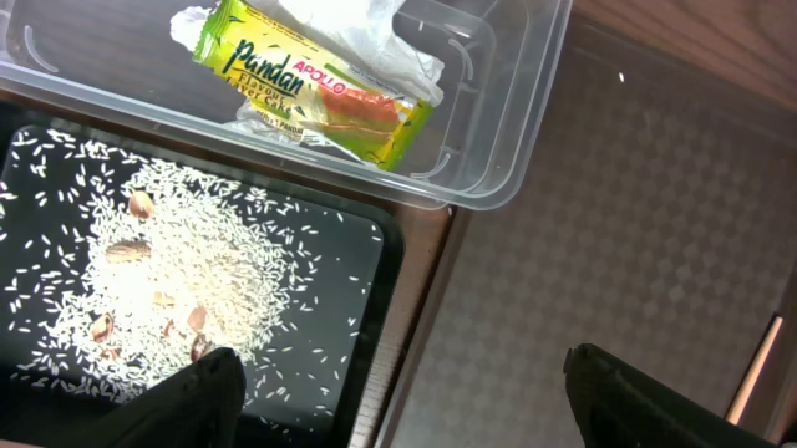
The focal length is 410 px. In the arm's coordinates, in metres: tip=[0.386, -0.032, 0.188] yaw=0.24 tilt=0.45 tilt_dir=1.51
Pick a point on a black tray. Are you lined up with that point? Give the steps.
Black tray: pixel (361, 255)
Spot straight below the gripper: (361, 264)
Offset right in the image: about -0.001 m
Offset up in the image: about 0.006 m
Image right, in the arm's axes = (cos(yaw), sin(yaw)) = (cos(0.24), sin(0.24)) = (0.971, 0.238)
Image up, in the arm's axes = (-sin(yaw), cos(yaw)) = (-0.238, 0.971)
Move = offset right * image right + offset up * image up = -0.001 * (0.971, 0.238) + 0.006 * (-0.238, 0.971) = (-0.002, 0.006) m
Target = tip + move = (0.386, -0.032) + (-0.002, 0.006) = (0.384, -0.026) m
Distance to move = sqrt((-0.002)^2 + 0.006^2) = 0.006 m
Lined up (within 0.02 m)? 0.006 < 0.02, so yes
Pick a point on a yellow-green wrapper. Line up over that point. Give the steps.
Yellow-green wrapper: pixel (311, 93)
Spot straight below the gripper: (361, 264)
Offset right in the image: about -0.033 m
Offset up in the image: about 0.110 m
Image right, in the arm's axes = (cos(yaw), sin(yaw)) = (cos(0.24), sin(0.24)) = (0.971, 0.238)
Image up, in the arm's axes = (-sin(yaw), cos(yaw)) = (-0.238, 0.971)
Move = offset right * image right + offset up * image up = -0.033 * (0.971, 0.238) + 0.110 * (-0.238, 0.971) = (-0.058, 0.099) m
Target = tip + move = (0.386, -0.032) + (-0.058, 0.099) = (0.328, 0.067) m
Distance to move = sqrt((-0.058)^2 + 0.099^2) = 0.115 m
Lined up before the move (within 0.02 m)? 0.115 >= 0.02, so no
